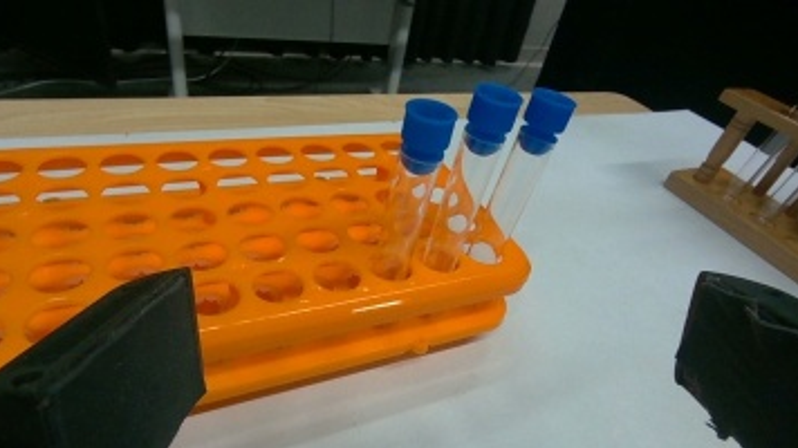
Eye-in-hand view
Between the orange rack seen at 50,222 and the blue cap seen at 429,115, the one that lies farther from the camera is the orange rack.
The true length of the blue cap seen at 429,115, not its pixel size, is 2.2 cm.
At full length, the blue-capped test tube seen at 496,99 measures close to 7.3 cm.
